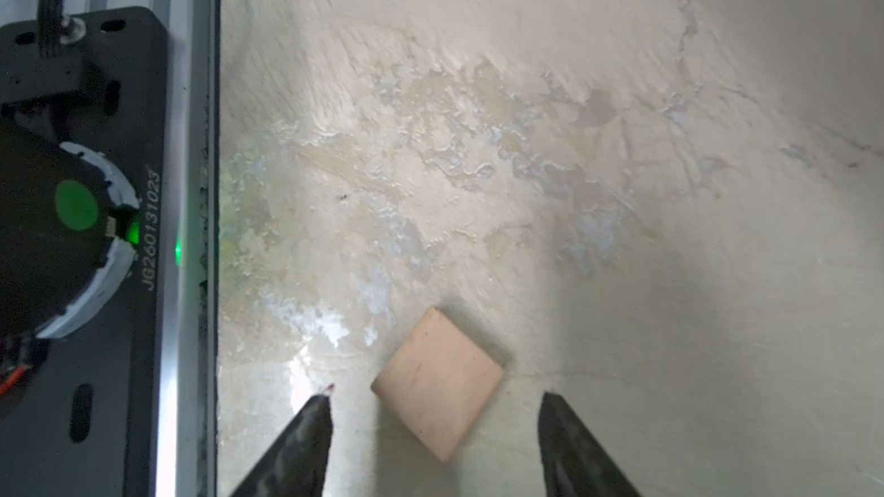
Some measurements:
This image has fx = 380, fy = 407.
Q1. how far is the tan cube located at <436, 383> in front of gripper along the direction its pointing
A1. 17 mm.

